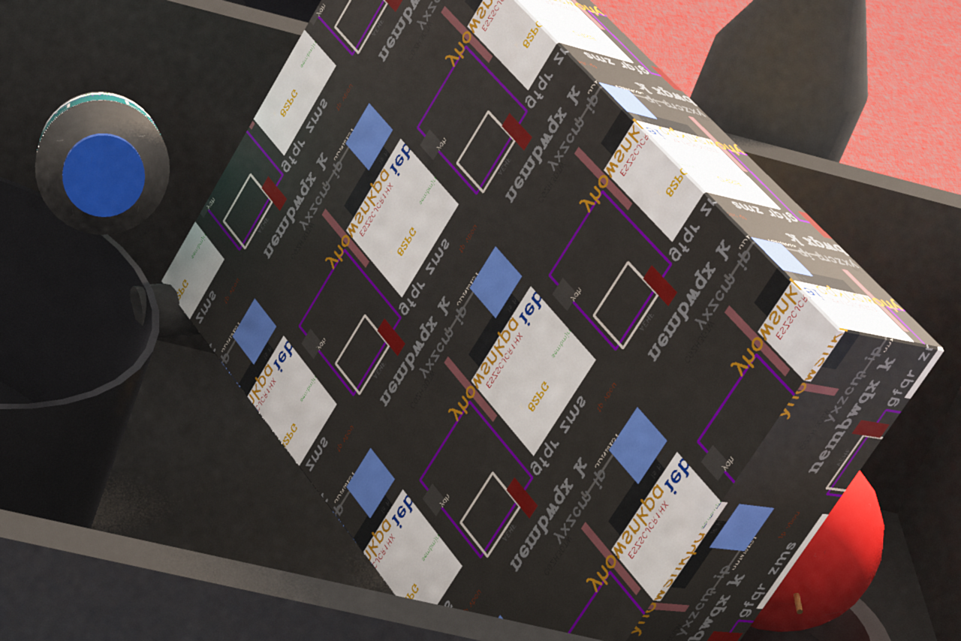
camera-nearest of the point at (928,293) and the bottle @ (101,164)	The bottle @ (101,164).
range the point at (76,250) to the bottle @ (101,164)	13.7 cm.
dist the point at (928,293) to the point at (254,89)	32.5 cm.
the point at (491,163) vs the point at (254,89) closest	The point at (491,163).
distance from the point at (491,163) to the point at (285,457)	26.4 cm.
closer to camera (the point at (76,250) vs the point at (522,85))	The point at (522,85).
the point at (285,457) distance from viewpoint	122.2 cm.
